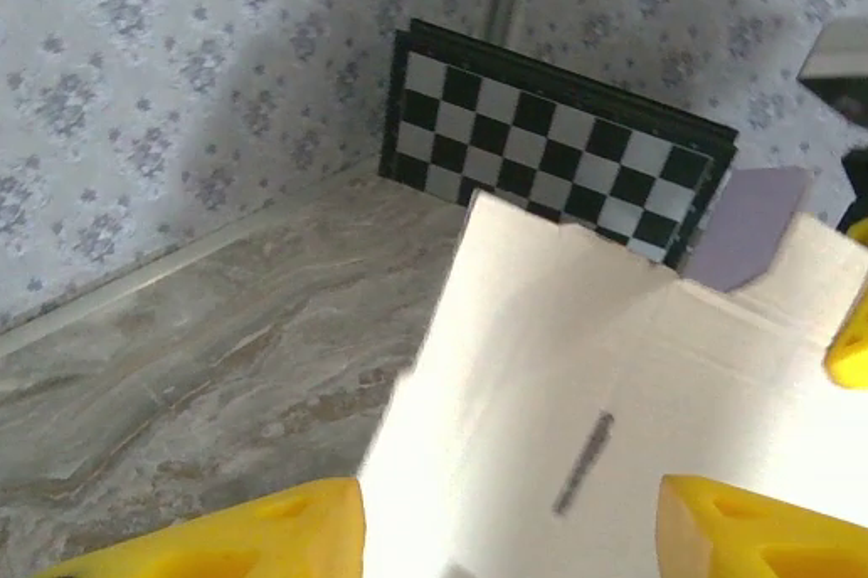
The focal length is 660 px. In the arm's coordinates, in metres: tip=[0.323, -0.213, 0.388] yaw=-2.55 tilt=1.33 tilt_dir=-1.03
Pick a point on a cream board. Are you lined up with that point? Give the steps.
Cream board: at (561, 331)
Spot straight below the gripper: below the picture
Gap right in the picture ≈ 0.026 m
Gap up in the picture ≈ 0.090 m
Picture right, in the arm's axes = (cos(yaw), sin(yaw)) = (cos(-2.55), sin(-2.55)) = (-0.830, -0.558)
Picture up, in the arm's axes = (-sin(yaw), cos(yaw)) = (0.558, -0.830)
Move = gap right × picture right + gap up × picture up = 0.026 × (-0.830, -0.558) + 0.090 × (0.558, -0.830) = (0.029, -0.089) m
New position = tip + move = (0.323, -0.213) + (0.029, -0.089) = (0.352, -0.302) m
Length of the move = √(0.029² + (-0.089)²) = 0.094 m
Lined up (within 0.02 m)? 0.094 ≥ 0.02, so no
